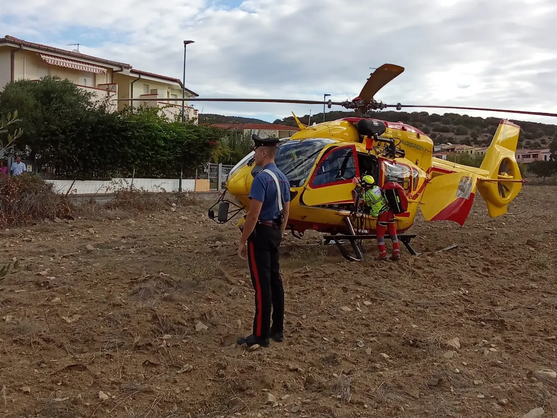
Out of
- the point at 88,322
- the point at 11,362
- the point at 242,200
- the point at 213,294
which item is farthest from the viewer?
the point at 242,200

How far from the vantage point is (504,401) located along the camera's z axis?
362cm

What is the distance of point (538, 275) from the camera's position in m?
7.92

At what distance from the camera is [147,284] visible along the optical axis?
6695 mm

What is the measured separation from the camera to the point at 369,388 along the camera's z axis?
3908 millimetres

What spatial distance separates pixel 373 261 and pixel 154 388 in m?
5.37

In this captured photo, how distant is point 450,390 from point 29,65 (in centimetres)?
2900

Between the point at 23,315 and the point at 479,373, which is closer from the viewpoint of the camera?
the point at 479,373

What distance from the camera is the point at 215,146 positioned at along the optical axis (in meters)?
24.2

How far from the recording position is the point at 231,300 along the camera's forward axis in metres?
6.31

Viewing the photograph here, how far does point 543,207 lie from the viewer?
18.1 meters

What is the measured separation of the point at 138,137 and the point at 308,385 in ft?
62.1

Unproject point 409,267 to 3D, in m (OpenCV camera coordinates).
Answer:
(2.07, 0.93, 8.23)

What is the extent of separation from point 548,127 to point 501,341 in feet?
261

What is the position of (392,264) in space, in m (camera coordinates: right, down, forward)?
(1.85, 0.90, 8.46)

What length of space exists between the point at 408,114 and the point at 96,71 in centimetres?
4283

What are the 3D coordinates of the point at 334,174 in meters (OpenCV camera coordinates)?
(0.90, -0.56, 8.40)

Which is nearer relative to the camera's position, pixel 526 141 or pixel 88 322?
pixel 88 322

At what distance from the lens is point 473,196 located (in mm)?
9927

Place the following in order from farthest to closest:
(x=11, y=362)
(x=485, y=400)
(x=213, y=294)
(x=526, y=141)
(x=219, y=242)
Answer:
(x=526, y=141) → (x=219, y=242) → (x=213, y=294) → (x=11, y=362) → (x=485, y=400)

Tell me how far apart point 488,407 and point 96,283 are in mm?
5166

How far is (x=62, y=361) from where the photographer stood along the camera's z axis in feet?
15.0

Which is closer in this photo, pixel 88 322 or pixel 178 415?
pixel 178 415
